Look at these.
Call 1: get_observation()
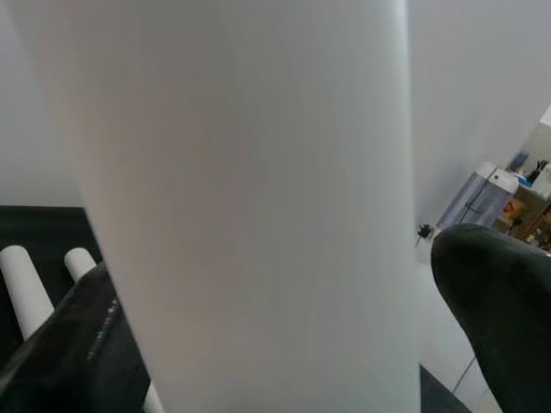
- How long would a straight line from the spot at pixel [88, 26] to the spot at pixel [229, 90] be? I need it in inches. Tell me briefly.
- Approximately 0.7 inches.
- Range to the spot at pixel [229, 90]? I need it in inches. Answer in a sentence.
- I'd say 1.8 inches.
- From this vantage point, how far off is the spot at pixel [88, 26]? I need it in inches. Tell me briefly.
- Around 1.8 inches.
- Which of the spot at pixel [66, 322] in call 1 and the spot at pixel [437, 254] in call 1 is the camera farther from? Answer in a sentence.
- The spot at pixel [437, 254] in call 1 is more distant.
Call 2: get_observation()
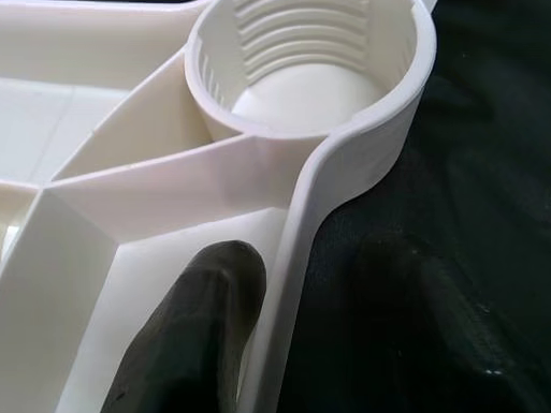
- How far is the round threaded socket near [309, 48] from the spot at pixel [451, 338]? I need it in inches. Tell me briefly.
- Close to 3.8 inches.
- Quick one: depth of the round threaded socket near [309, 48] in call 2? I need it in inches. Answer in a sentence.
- Its depth is about 5.2 inches.
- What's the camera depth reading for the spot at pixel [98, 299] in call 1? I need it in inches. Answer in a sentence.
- The depth is 2.7 inches.
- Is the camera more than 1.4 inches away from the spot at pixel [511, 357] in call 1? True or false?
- true
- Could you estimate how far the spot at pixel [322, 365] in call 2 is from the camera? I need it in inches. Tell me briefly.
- Roughly 3.8 inches from the viewpoint.
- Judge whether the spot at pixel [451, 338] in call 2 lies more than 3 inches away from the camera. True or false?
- false
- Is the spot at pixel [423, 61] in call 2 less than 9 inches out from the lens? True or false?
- true
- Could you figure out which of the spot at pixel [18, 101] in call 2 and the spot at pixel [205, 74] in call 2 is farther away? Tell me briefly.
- Probably the spot at pixel [18, 101] in call 2.
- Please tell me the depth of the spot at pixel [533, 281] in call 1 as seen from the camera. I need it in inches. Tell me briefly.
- 2.7 inches.
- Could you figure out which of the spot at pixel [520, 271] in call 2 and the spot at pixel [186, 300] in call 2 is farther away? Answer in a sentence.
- I'd go with the spot at pixel [520, 271] in call 2.
